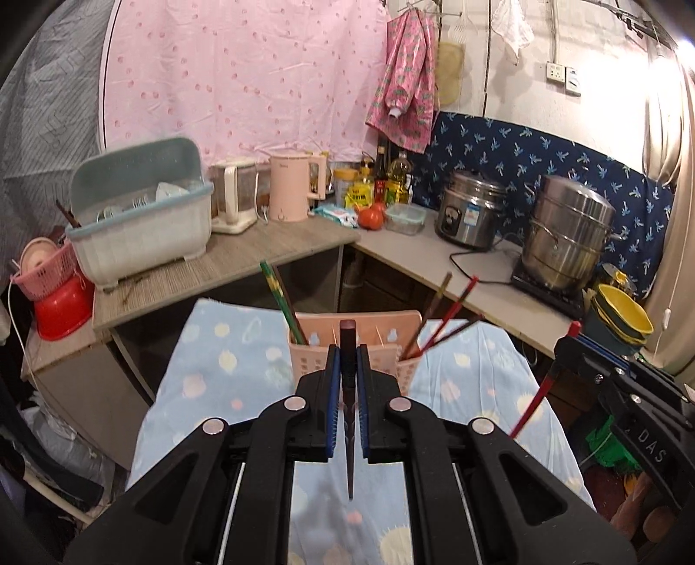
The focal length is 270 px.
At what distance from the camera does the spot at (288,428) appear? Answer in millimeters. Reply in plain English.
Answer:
69mm or so.
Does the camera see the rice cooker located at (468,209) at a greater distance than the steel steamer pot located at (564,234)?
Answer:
Yes.
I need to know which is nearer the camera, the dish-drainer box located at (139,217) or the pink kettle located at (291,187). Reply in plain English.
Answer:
The dish-drainer box is the nearer one.
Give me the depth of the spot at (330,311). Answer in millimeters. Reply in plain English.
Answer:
Somewhere near 1050mm.
